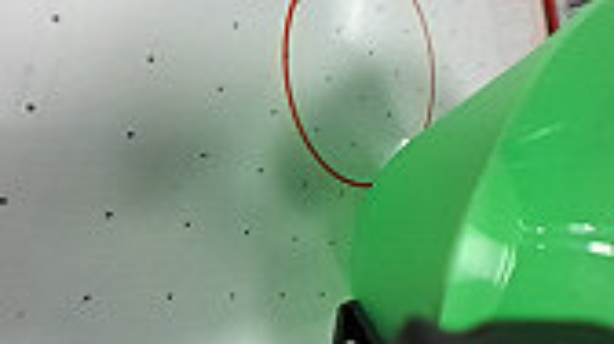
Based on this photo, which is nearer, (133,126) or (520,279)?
(133,126)

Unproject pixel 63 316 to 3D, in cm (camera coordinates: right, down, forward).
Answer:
(-7.0, 4.2, 9.5)

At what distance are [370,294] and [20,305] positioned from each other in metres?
0.110

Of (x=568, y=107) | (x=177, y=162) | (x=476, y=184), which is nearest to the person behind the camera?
(x=476, y=184)

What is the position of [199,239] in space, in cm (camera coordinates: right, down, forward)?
(-3.8, 2.4, 11.8)

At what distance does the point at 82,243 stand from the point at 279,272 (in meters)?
0.071

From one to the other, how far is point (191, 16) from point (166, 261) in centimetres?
8.4

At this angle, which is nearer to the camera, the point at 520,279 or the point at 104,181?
the point at 104,181

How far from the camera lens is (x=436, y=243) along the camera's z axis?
3.71 inches

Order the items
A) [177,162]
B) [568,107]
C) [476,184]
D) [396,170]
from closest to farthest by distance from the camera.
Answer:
[476,184]
[177,162]
[396,170]
[568,107]

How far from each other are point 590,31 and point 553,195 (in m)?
0.087

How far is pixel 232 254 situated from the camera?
125 millimetres

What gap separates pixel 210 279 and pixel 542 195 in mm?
175

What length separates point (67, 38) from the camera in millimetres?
94

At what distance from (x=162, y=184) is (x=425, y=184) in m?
0.088

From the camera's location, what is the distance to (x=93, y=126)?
0.099 metres

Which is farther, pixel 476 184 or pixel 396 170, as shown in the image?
pixel 396 170

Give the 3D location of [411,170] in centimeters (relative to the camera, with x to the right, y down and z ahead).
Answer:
(4.0, -0.1, 12.7)

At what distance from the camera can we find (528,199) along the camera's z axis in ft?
0.596

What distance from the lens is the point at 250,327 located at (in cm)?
13.1

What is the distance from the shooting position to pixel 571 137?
0.562ft

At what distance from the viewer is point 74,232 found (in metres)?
0.097

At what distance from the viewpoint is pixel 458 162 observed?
0.097m
